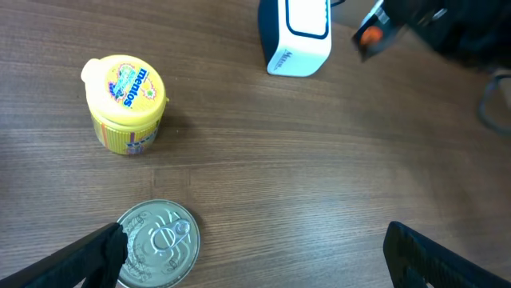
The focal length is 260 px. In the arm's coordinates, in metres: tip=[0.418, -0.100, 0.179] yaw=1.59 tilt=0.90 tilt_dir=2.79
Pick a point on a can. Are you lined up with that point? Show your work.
Can: pixel (156, 245)
Where the gripper would land if lowered straight down: (179, 238)
Gap right in the image ≈ -0.019 m
Gap up in the image ≈ -0.006 m
Image right, in the arm's axes = (cos(yaw), sin(yaw)) = (cos(1.59), sin(1.59)) = (-0.019, 1.000)
Image up, in the arm's axes = (-sin(yaw), cos(yaw)) = (-1.000, -0.019)
Move = gap right * image right + gap up * image up = -0.019 * (-0.019, 1.000) + (-0.006) * (-1.000, -0.019) = (0.006, -0.019) m
Goal = tip + move = (0.418, -0.100) + (0.006, -0.019) = (0.424, -0.119) m
Distance to move = sqrt(0.006^2 + (-0.019)^2) = 0.01992 m
Lined up (within 0.02 m)? 0.01992 < 0.02, so yes
